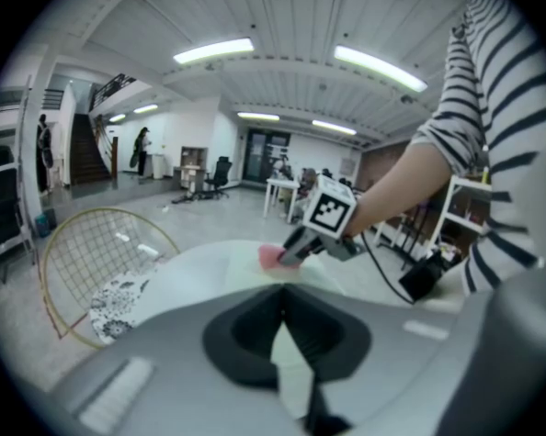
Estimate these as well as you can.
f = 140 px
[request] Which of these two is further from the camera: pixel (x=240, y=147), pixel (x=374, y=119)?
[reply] pixel (x=240, y=147)
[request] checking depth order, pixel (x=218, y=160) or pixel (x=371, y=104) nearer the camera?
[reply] pixel (x=371, y=104)
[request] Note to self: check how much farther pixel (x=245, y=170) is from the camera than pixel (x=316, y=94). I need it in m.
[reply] 2.89 metres
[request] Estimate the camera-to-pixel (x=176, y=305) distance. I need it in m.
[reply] 0.22 metres
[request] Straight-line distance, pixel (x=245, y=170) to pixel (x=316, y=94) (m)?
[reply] 3.59 metres
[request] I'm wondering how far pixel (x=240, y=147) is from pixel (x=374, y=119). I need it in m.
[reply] 4.38 metres
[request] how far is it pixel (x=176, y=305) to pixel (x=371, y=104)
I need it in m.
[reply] 3.75 metres
